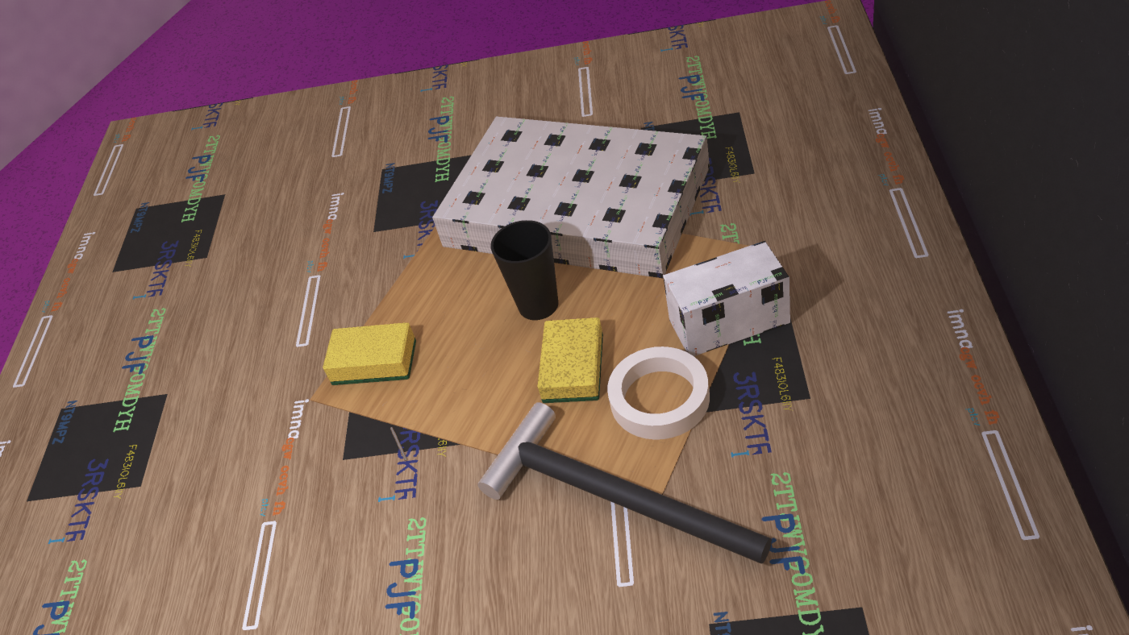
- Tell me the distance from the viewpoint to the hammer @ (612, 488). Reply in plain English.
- Somewhere near 102.3 cm.
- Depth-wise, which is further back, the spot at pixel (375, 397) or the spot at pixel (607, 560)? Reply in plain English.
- the spot at pixel (375, 397)
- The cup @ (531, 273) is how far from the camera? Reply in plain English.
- Its depth is about 116.0 cm.
